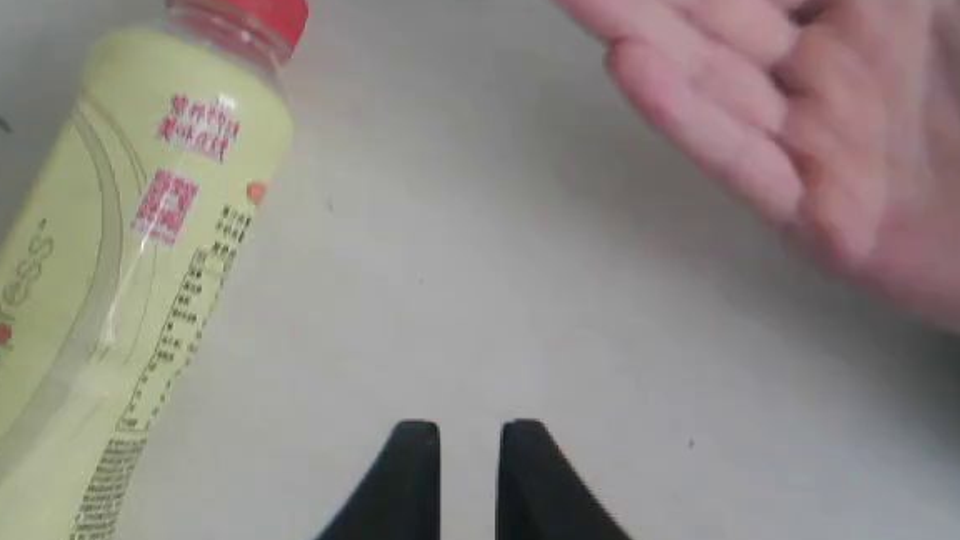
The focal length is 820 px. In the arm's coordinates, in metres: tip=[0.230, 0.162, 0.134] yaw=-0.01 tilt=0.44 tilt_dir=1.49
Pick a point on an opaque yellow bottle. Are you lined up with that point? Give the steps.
Opaque yellow bottle: at (104, 302)
Where the gripper would land: (437, 387)
Gap right in the image ≈ -0.089 m
Gap up in the image ≈ 0.025 m
Image right, in the arm's axes = (cos(yaw), sin(yaw)) = (cos(-0.01), sin(-0.01)) = (1.000, -0.010)
Image up, in the arm's axes = (-sin(yaw), cos(yaw)) = (0.010, 1.000)
Move = gap right × image right + gap up × image up = -0.089 × (1.000, -0.010) + 0.025 × (0.010, 1.000) = (-0.089, 0.026) m
New position = tip + move = (0.230, 0.162) + (-0.089, 0.026) = (0.141, 0.188) m
Length of the move = √((-0.089)² + 0.026²) = 0.093 m
Lined up (within 0.02 m)? 0.093 ≥ 0.02, so no
